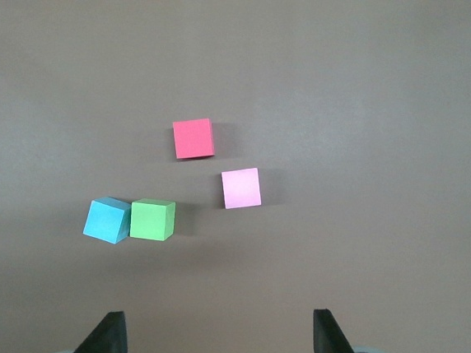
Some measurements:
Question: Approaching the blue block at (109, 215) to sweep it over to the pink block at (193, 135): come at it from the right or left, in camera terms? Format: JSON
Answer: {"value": "left"}

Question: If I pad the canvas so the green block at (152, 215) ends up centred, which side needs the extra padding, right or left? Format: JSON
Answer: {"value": "left"}

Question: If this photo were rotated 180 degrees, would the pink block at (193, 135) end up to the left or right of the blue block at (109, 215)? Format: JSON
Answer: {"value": "left"}

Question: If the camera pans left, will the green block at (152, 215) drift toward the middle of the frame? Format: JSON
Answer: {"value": "yes"}

